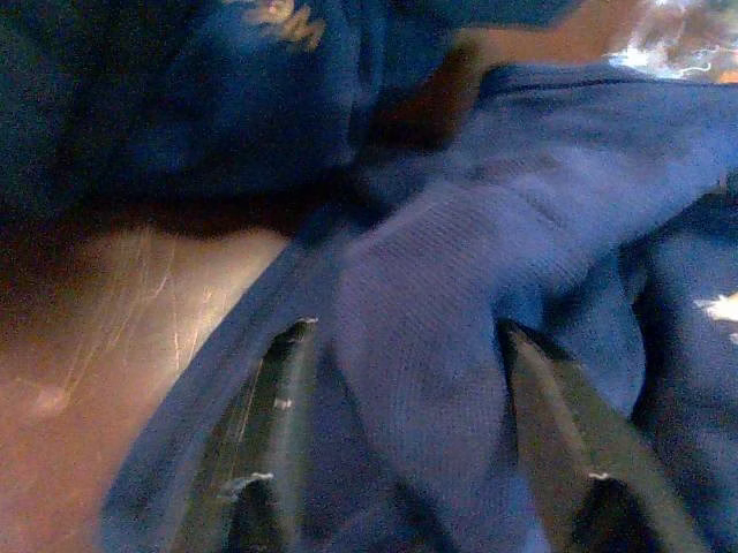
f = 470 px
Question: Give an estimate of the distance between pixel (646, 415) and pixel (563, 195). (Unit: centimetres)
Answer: 6.5 cm

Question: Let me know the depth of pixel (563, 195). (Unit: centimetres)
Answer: I'd say 11.3 cm.

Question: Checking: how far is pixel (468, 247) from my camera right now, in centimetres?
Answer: It's 9.9 cm away.

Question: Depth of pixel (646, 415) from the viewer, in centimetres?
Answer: 12.5 cm from the camera.

